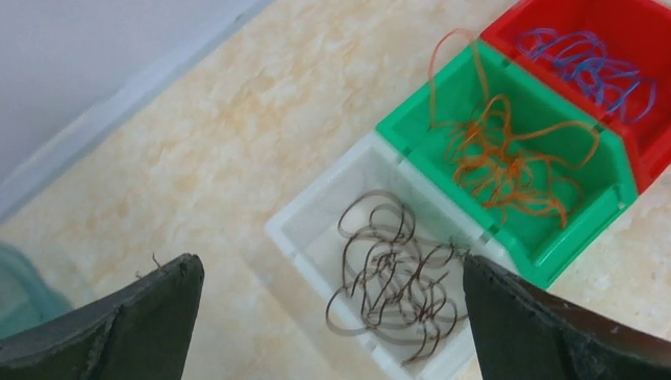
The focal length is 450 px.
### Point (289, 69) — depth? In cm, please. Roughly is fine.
Around 50 cm

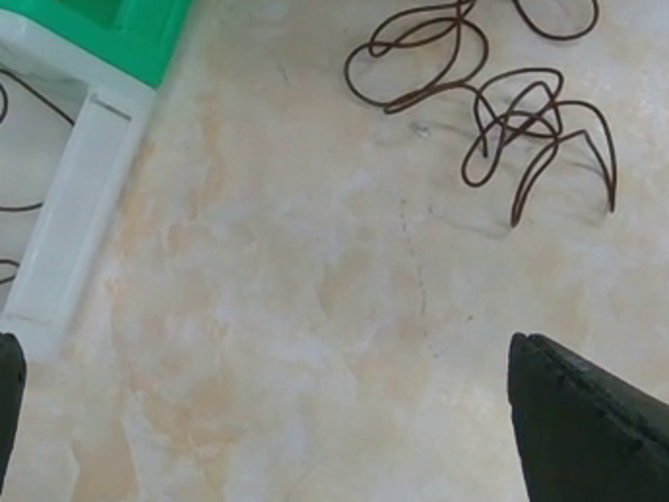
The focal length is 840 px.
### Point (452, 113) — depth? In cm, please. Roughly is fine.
Around 37 cm

